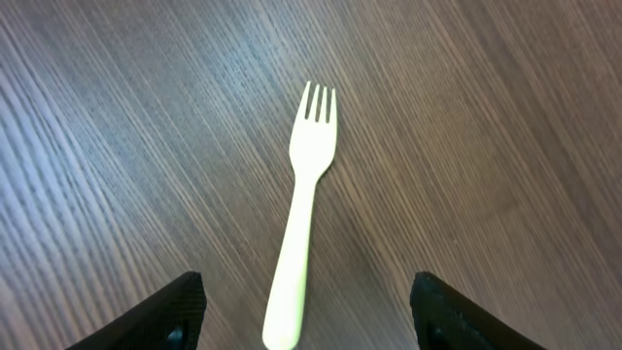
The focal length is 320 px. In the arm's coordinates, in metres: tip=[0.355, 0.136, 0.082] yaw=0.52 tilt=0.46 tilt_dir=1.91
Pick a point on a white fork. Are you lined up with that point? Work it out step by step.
White fork: pixel (314, 134)
Spot straight below the gripper: (295, 233)
Gap right in the picture: about 0.009 m
Gap up in the picture: about 0.057 m
Picture right, in the arm's axes = (cos(yaw), sin(yaw)) = (cos(0.52), sin(0.52)) = (0.868, 0.497)
Picture up, in the arm's axes = (-sin(yaw), cos(yaw)) = (-0.497, 0.868)
Move = gap right * picture right + gap up * picture up = 0.009 * (0.868, 0.497) + 0.057 * (-0.497, 0.868) = (-0.021, 0.054) m
Goal = tip + move = (0.355, 0.136) + (-0.021, 0.054) = (0.334, 0.190) m
Distance to move = sqrt((-0.021)^2 + 0.054^2) = 0.058 m
Lined up (within 0.02 m)? 0.058 >= 0.02, so no
